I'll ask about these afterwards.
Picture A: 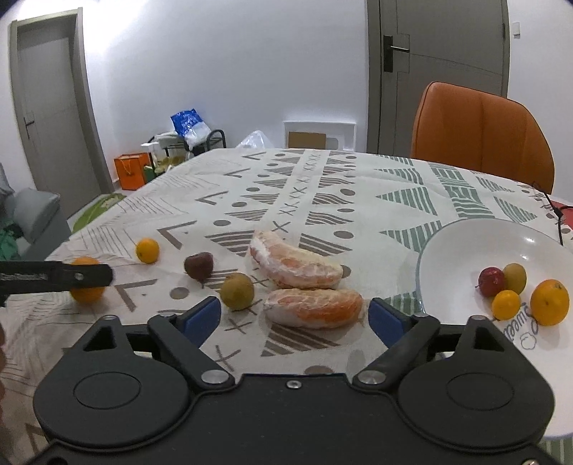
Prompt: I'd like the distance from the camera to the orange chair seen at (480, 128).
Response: 55.9 centimeters

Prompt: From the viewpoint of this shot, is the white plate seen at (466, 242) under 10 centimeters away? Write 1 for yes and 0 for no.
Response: 0

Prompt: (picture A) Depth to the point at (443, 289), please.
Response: 16.6 centimeters

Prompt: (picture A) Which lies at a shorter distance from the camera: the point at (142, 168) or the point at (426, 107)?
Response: The point at (426, 107)

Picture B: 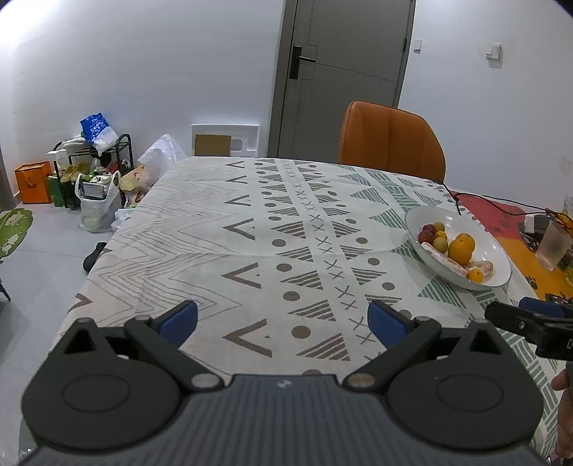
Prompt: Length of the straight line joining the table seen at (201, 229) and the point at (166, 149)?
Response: 140.1 centimeters

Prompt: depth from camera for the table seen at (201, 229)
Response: 35.4 centimeters

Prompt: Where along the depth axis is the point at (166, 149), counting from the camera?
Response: 148.4 centimeters

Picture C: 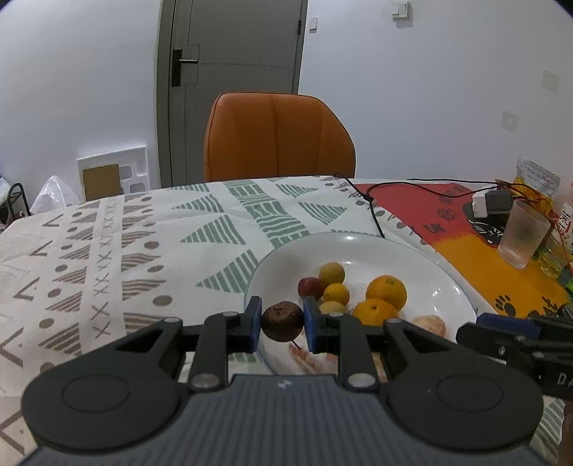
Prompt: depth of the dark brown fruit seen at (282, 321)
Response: 12.4 centimeters

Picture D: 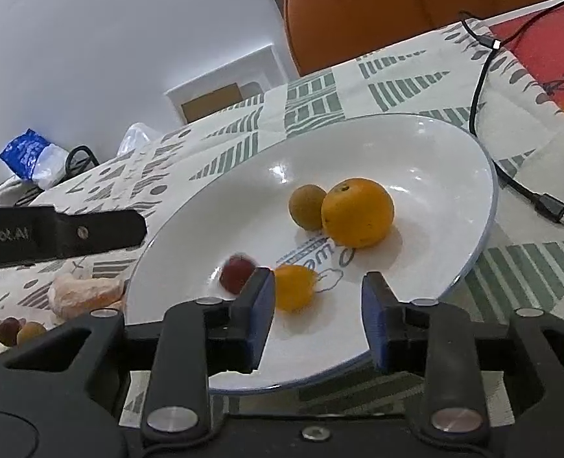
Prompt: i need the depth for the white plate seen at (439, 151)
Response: 25.2 centimeters

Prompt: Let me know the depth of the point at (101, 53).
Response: 174.8 centimeters

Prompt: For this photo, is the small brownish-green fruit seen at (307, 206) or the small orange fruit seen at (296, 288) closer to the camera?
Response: The small orange fruit

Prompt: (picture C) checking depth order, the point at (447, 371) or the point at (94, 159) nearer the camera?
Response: The point at (447, 371)

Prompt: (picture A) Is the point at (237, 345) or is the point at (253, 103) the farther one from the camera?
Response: The point at (253, 103)

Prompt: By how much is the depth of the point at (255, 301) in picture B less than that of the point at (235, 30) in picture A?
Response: 106.4 centimeters

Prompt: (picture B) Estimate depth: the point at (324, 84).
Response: 153.9 centimeters

